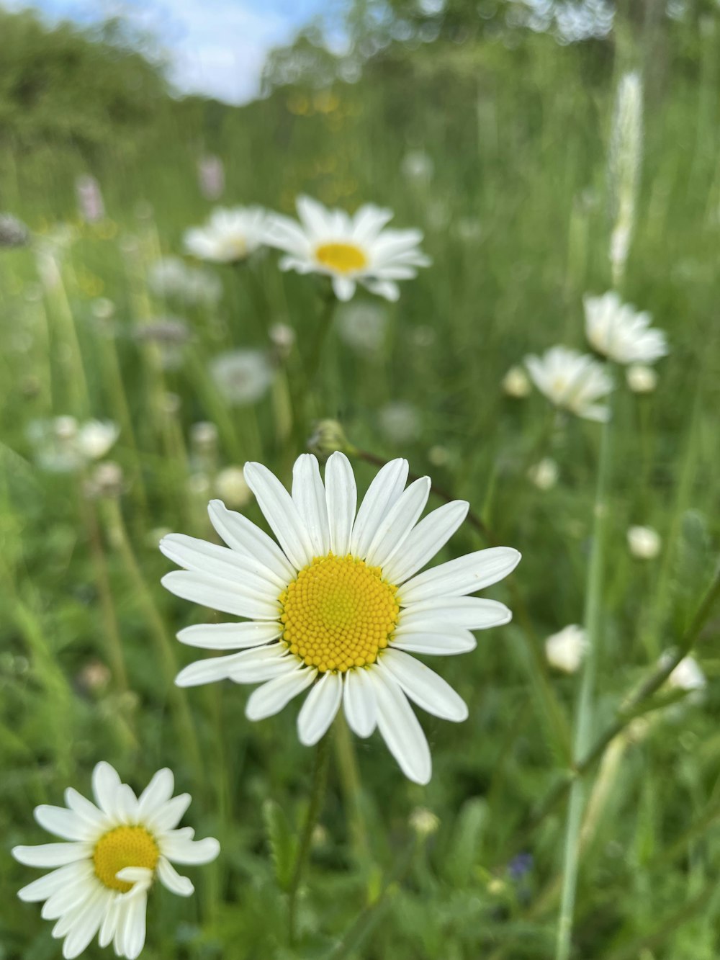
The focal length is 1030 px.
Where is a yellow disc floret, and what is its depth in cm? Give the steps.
Pixel: (338, 613)
Opposite edges: (290, 651), (382, 579)
Size in the image = sqrt((382 - 290)**2 + (651 - 579)**2) = 117 px
Actual size ~ 1.6 cm
Depth = focal length * actual size / size in the image = 1030 * 1.6 / 117 = 14.1 cm
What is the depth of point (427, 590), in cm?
13.9
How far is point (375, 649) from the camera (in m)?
0.136
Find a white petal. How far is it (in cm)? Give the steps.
Pixel: (462, 575)
Opposite edges: (399, 597), (520, 555)
Size in the image = sqrt((520 - 399)**2 + (597 - 555)**2) = 128 px
Actual size ~ 1.7 cm
Depth = focal length * actual size / size in the image = 1030 * 1.7 / 128 = 13.7 cm
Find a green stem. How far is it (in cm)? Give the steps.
Pixel: (307, 830)
Opposite edges: (290, 945), (327, 734)
Size in the image = sqrt((327 - 290)**2 + (945 - 734)**2) = 214 px
Actual size ~ 2.9 cm
Depth = focal length * actual size / size in the image = 1030 * 2.9 / 214 = 14.0 cm
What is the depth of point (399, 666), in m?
0.132
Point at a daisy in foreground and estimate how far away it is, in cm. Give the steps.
Pixel: (339, 602)
Opposite edges: (160, 544), (474, 645)
Size in the image = sqrt((474 - 160)**2 + (645 - 544)**2) = 330 px
Actual size ~ 4.4 cm
Depth = focal length * actual size / size in the image = 1030 * 4.4 / 330 = 13.7 cm
